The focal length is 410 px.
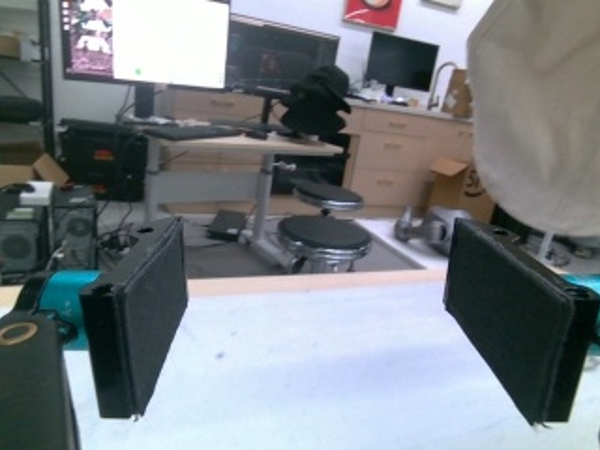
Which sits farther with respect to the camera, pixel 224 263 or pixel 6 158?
pixel 6 158

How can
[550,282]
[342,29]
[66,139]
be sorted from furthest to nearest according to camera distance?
[342,29] > [66,139] > [550,282]

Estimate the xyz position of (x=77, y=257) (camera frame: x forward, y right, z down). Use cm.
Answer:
(148.6, -83.9, 12.4)

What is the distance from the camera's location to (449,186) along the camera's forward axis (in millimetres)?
3037

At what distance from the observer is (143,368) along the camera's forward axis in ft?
0.240

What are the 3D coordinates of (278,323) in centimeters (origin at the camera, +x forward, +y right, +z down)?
(37.1, -2.0, 9.0)

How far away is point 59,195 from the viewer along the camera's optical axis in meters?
1.528

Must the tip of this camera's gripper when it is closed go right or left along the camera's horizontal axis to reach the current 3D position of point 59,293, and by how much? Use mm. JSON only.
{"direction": "left", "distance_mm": 48}

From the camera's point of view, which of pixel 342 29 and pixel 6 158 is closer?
pixel 6 158

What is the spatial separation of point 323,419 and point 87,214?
1467mm

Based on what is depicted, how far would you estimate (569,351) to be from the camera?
71 mm

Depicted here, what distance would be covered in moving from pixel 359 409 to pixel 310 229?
3.529ft

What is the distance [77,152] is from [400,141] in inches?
86.15

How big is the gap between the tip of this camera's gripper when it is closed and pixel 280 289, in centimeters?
33.3

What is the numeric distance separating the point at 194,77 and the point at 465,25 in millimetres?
2970

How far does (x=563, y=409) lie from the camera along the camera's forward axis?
7.5 cm

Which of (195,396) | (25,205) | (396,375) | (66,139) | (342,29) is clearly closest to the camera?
(195,396)

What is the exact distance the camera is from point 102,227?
2158 millimetres

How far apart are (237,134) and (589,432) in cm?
150.2

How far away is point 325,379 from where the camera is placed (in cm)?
30.9

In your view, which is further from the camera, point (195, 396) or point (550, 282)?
point (195, 396)

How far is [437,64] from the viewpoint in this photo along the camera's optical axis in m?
3.562

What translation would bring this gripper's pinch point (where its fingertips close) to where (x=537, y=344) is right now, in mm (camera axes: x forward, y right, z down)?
(-38, 40, 14)

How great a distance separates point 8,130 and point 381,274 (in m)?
2.737

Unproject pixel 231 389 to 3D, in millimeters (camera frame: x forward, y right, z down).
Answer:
(282, -48, 115)

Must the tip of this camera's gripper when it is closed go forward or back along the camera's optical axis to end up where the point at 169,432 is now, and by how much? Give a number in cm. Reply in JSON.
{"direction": "forward", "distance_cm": 12.5}

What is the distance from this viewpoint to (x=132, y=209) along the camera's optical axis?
2.504 m
